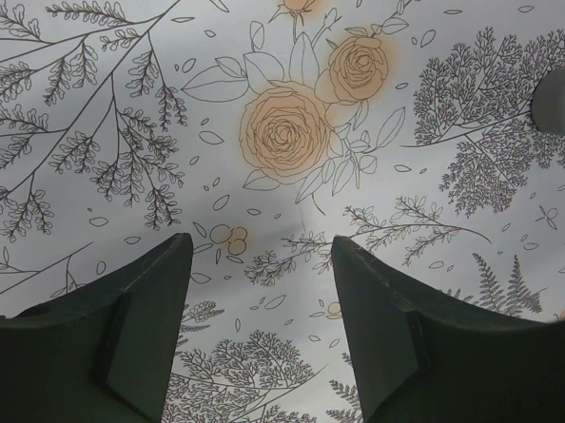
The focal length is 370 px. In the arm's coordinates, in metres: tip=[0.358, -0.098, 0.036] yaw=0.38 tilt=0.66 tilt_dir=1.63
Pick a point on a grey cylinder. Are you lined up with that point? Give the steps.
Grey cylinder: at (554, 100)
Going straight down, the gripper lands at: (252, 228)
Offset right in the image: about 0.139 m
Offset up in the image: about 0.056 m
Image right, in the arm's axes = (cos(yaw), sin(yaw)) = (cos(0.38), sin(0.38)) = (0.929, 0.371)
Image up, in the arm's axes = (-sin(yaw), cos(yaw)) = (-0.371, 0.929)
Move = offset right * image right + offset up * image up = 0.139 * (0.929, 0.371) + 0.056 * (-0.371, 0.929) = (0.108, 0.104) m
Goal = tip + move = (0.358, -0.098) + (0.108, 0.104) = (0.466, 0.006) m
Distance to move = sqrt(0.108^2 + 0.104^2) = 0.150 m
Lined up (within 0.02 m)? 0.150 >= 0.02, so no
